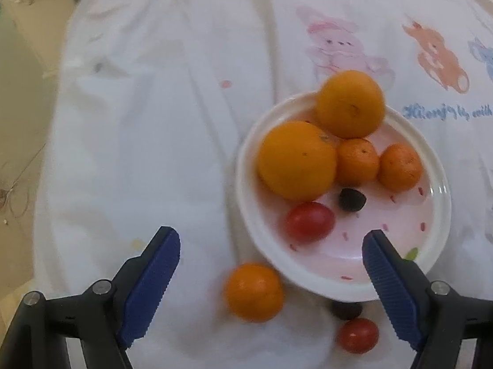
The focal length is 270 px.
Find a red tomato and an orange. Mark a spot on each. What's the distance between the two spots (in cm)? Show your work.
Red tomato: at (309, 222), depth ~ 19.8 cm
Orange: at (296, 160), depth ~ 19.1 cm
Difference across the image ~ 4.7 cm
Depth difference = 19.8 - 19.1 = 0.7 cm
Distance = sqrt(difference across the image**2 + depth difference**2) = sqrt(4.7**2 + 0.7**2) = 4.8 cm
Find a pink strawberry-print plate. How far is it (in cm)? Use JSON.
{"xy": [414, 218], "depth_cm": 22.8}
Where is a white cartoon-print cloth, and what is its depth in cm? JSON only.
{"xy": [208, 14], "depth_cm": 30.2}
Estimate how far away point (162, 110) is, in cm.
22.9
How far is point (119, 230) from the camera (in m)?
0.17
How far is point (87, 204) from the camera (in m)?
0.18
